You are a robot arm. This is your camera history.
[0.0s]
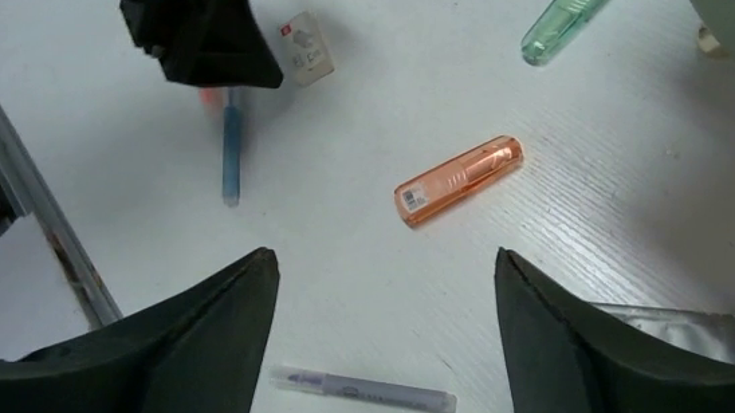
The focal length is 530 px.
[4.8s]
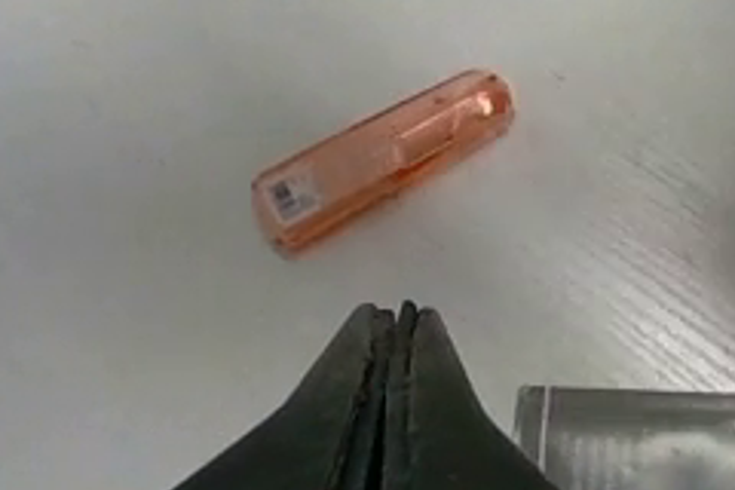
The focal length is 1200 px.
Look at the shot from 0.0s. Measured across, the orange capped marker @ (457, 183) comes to 3 centimeters.
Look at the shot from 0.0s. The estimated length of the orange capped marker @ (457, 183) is 9 centimeters.
